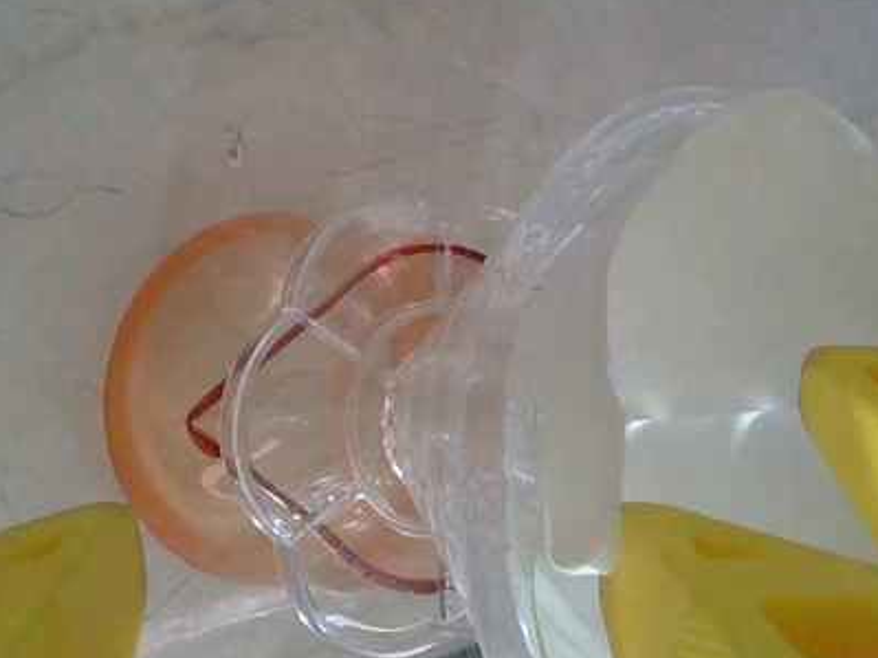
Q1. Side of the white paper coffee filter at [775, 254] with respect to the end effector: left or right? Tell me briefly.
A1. Right, that's it.

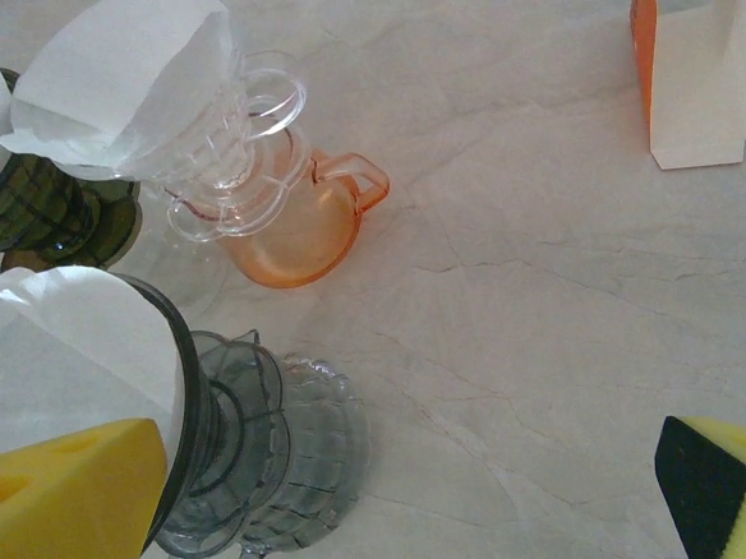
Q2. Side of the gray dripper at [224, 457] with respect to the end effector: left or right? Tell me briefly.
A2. Left, that's it.

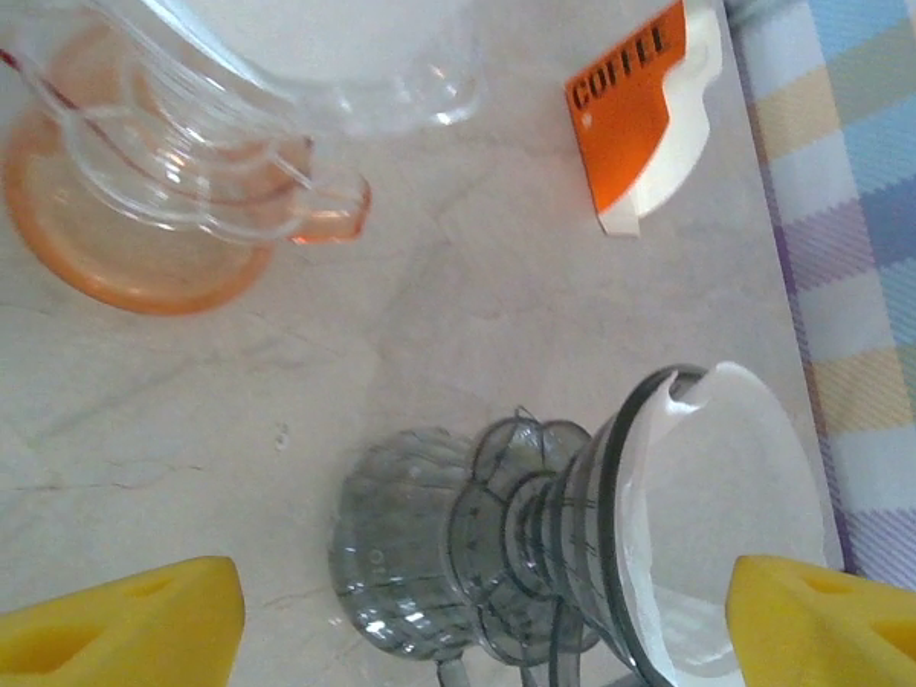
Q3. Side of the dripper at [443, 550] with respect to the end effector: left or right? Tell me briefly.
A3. Left, that's it.

